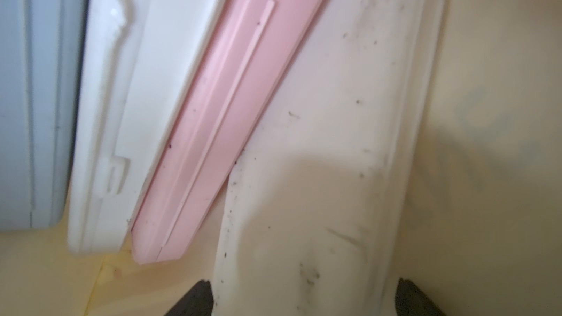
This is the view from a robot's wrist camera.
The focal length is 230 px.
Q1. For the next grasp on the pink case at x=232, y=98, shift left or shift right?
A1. Horizontally, the pink case at x=232, y=98 is offset from the gripper to the left.

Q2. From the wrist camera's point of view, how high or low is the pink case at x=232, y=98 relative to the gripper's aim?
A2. Aligning the fingers with the pink case at x=232, y=98, as seen in the wrist camera, takes a vertical move of 6.6 centimeters up.

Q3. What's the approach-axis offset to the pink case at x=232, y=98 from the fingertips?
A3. The approach depth from the fingertips to the pink case at x=232, y=98 is about 3.3 centimeters.

